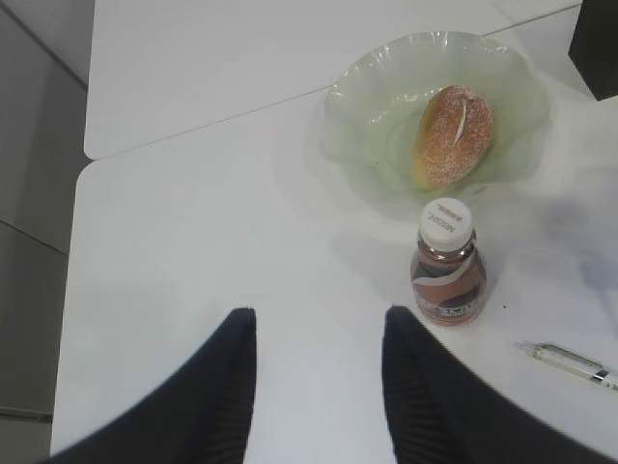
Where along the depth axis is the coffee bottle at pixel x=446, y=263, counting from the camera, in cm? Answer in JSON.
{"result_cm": 31}
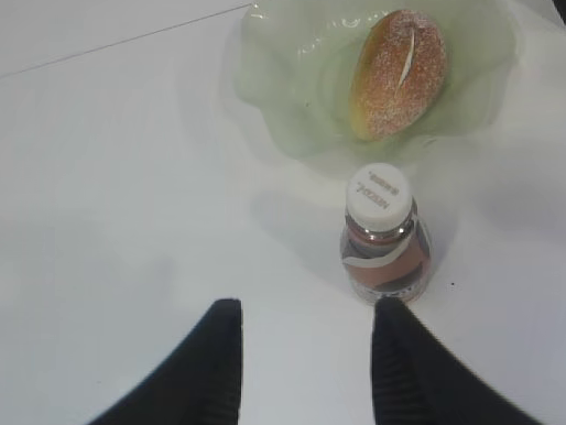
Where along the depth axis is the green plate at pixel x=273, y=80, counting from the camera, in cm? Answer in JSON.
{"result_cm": 46}
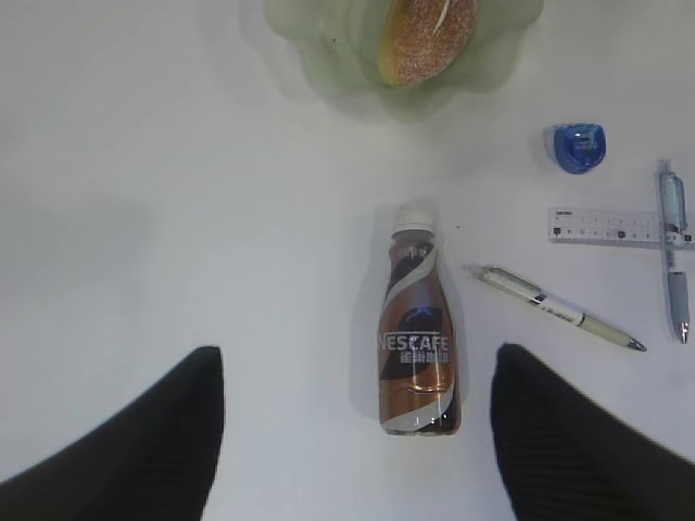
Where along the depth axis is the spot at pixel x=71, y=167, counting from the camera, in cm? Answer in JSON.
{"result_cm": 46}
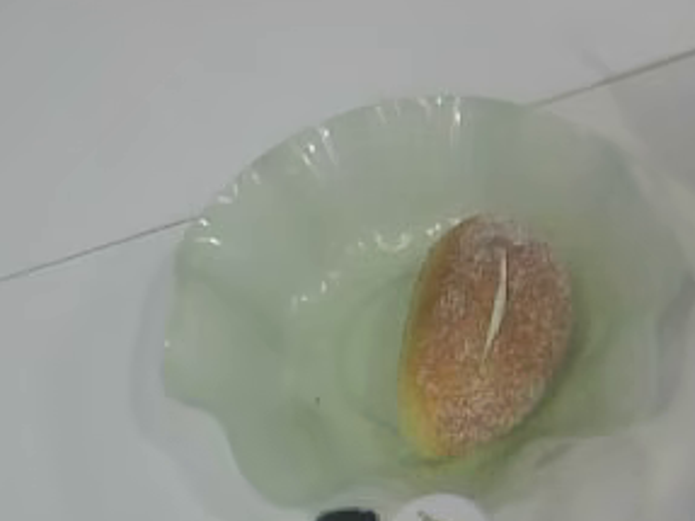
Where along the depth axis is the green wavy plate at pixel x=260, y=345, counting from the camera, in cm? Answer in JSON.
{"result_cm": 53}
